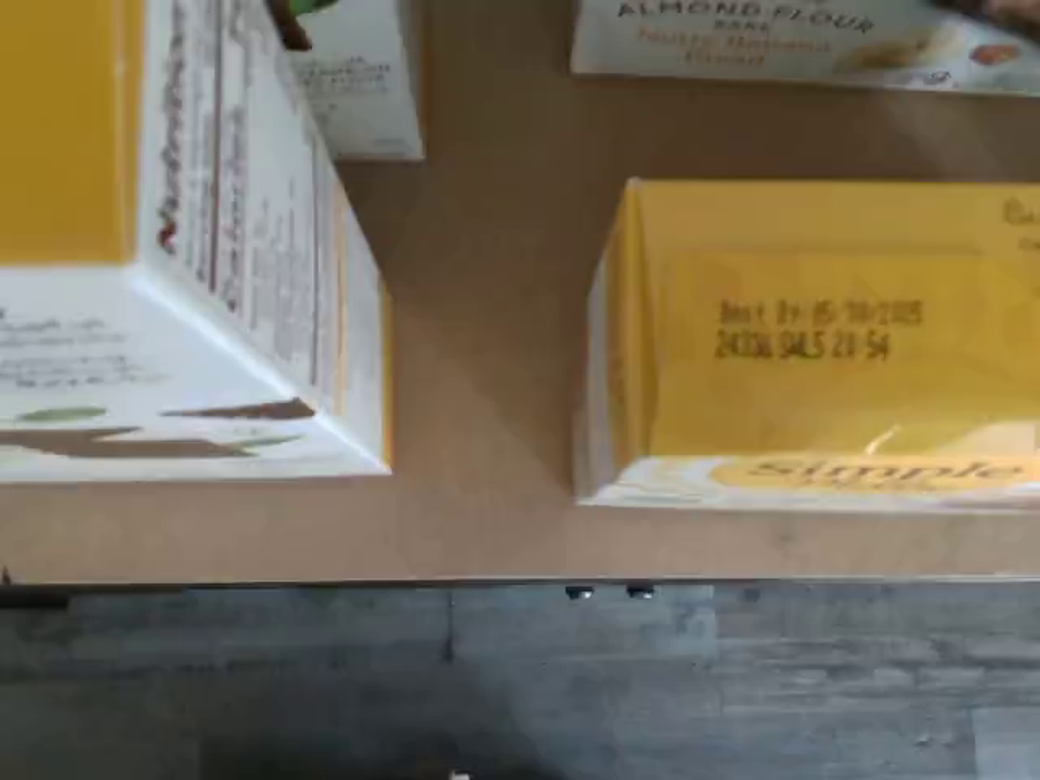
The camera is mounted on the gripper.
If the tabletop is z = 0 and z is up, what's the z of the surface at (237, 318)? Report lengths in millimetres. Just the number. 165
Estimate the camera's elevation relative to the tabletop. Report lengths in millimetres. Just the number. 279
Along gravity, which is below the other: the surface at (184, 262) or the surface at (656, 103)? surface at (656, 103)
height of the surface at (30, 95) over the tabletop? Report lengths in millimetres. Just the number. 197
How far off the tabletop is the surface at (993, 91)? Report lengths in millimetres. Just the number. 0
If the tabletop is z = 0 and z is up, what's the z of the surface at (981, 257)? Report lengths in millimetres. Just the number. 134
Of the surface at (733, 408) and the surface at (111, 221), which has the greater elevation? surface at (111, 221)
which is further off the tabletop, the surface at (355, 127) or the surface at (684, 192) surface at (684, 192)
